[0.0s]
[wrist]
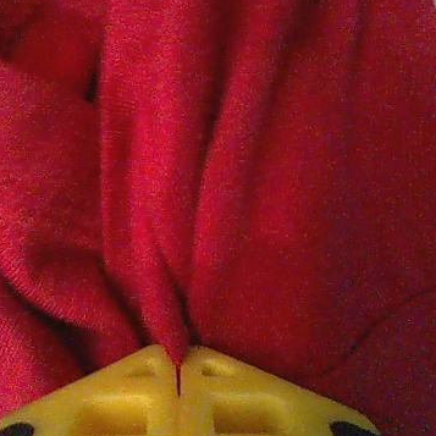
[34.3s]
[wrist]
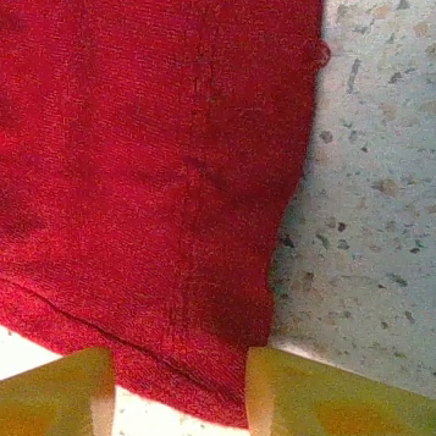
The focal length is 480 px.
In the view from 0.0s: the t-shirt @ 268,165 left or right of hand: Right.
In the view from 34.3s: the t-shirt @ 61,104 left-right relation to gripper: Left.
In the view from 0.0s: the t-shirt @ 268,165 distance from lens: 98 millimetres.
